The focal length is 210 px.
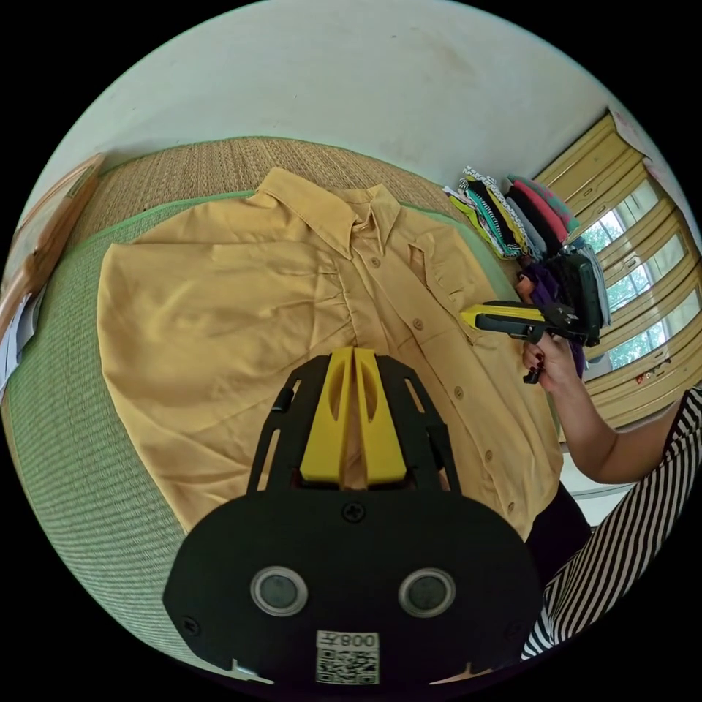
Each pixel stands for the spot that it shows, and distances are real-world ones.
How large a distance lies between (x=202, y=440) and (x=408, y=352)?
0.233 meters

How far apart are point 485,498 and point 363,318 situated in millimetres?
316

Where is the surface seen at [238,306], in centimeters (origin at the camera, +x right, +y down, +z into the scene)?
(-11.0, -4.8, 17.4)

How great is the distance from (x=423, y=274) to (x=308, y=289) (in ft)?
0.661

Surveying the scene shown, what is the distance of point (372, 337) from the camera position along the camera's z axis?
226 millimetres

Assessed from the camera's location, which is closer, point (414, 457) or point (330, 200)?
point (414, 457)

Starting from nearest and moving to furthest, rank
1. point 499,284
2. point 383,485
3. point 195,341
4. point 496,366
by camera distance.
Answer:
point 383,485, point 195,341, point 496,366, point 499,284

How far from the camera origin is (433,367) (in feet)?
0.820

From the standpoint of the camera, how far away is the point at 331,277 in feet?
0.756

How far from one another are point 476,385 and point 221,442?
0.329m

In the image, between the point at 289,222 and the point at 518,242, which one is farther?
the point at 518,242

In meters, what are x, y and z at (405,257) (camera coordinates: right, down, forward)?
(0.084, -0.163, 0.306)

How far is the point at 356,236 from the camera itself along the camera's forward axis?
0.263m

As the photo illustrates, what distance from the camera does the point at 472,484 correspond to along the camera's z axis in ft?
0.728

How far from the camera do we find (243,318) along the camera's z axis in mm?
174

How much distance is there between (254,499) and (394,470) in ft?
0.151

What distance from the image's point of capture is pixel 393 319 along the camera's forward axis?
0.817 feet

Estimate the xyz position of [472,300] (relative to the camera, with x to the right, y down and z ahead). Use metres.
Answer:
(0.235, -0.111, 0.359)

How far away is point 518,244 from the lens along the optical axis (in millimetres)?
539

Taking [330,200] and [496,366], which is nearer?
[330,200]

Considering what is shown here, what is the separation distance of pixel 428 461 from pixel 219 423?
0.164 meters

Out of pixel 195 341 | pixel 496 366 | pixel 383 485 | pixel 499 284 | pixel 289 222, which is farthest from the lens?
pixel 499 284

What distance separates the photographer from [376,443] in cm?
7.2
